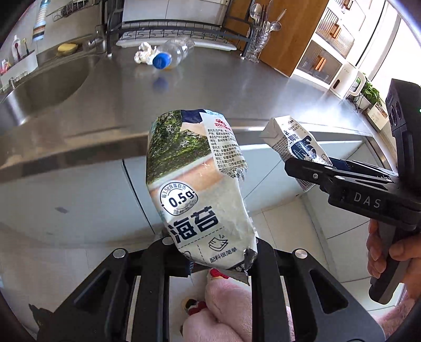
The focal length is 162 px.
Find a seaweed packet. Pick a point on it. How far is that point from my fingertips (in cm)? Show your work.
Where the fingertips would meet: pixel (210, 211), depth ~ 13.1 cm
Seaweed packet: pixel (195, 184), depth ~ 6.9 cm
Forward = object depth - fingertip depth = 6.9 - 13.1 = -6.2 cm
Right of the fingertips ~ -0.6 cm
Down from the fingertips ~ -2.8 cm
Straight-line distance = sqrt(forward**2 + right**2 + down**2) = sqrt((-6.2)**2 + (-0.6)**2 + (-2.8)**2) = 6.8 cm
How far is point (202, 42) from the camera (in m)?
0.356
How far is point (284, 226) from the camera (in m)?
1.010
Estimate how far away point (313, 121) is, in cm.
30.3
